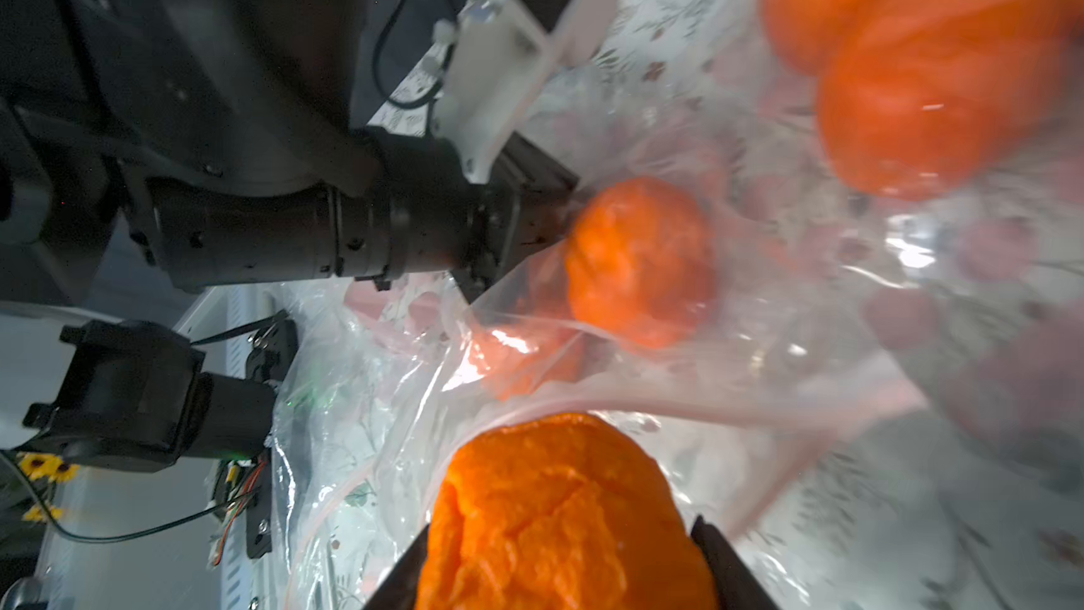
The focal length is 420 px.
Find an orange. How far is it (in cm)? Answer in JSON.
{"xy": [568, 595], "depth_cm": 6.4}
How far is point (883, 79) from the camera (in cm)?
15.3
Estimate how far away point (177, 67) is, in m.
0.101
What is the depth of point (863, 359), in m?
0.176
